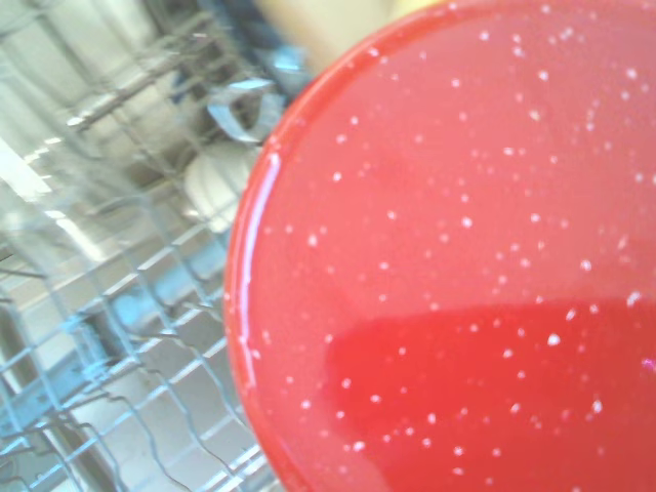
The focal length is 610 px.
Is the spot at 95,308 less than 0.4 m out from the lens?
no
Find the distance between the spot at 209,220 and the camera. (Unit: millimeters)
about 479 mm
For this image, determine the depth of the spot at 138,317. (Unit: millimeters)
about 470 mm
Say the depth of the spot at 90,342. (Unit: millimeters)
about 464 mm
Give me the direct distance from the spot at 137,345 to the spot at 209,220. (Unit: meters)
about 0.109 m
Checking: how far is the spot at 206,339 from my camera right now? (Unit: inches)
about 19.0 in
